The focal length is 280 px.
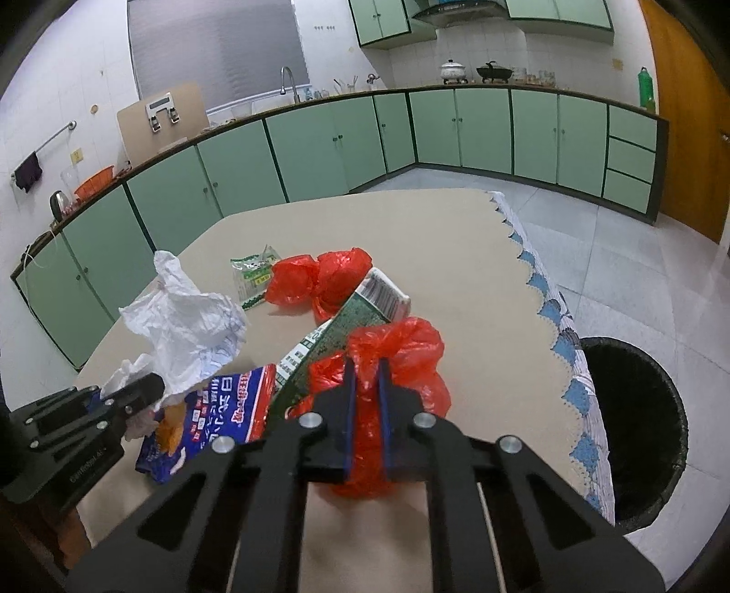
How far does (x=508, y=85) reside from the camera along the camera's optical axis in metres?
1.33

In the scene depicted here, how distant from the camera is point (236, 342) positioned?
17.3cm

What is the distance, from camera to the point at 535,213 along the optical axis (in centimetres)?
136.0

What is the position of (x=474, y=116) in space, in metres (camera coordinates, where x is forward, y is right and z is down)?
(1.679, 0.816, -1.382)

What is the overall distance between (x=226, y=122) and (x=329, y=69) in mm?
1295

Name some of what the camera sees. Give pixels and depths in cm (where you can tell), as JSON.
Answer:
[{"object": "tablecloth", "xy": [557, 319], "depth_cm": 17.5}, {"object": "small green-and-white wrapper", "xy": [253, 278], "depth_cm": 27.9}, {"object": "black trash bin", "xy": [639, 434]}]

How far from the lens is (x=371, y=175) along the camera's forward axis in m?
2.04

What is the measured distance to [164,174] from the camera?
105.6cm

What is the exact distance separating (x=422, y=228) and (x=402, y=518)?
291mm

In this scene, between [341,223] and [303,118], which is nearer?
[341,223]

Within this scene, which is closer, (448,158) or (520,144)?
(520,144)

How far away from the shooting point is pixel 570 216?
4.215 ft

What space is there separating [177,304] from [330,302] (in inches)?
4.86

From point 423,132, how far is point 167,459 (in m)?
2.58

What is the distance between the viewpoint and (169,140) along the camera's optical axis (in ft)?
3.68

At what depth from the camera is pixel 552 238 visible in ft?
3.73

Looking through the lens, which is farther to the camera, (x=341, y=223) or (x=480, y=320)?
(x=341, y=223)

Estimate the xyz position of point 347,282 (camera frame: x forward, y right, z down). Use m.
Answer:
(0.221, -0.015, -0.013)
